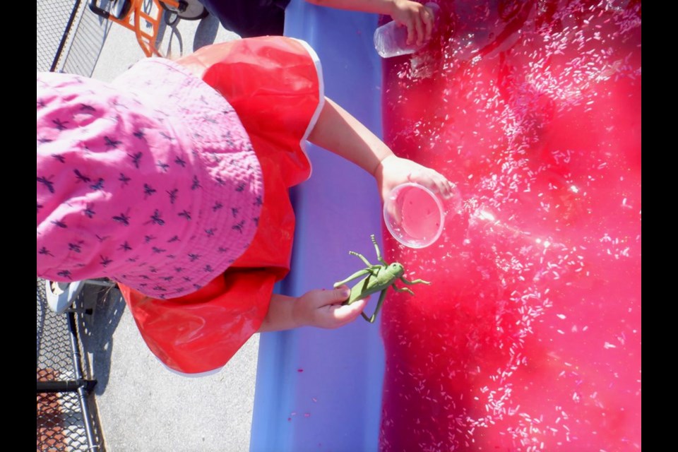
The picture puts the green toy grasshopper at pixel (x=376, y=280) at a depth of 73 cm.
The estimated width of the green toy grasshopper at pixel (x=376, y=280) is 8 cm.
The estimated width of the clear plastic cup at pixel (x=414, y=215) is 7 cm.
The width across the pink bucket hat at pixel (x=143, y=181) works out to 24 cm.
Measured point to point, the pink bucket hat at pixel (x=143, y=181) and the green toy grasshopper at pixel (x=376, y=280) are 30 cm apart.
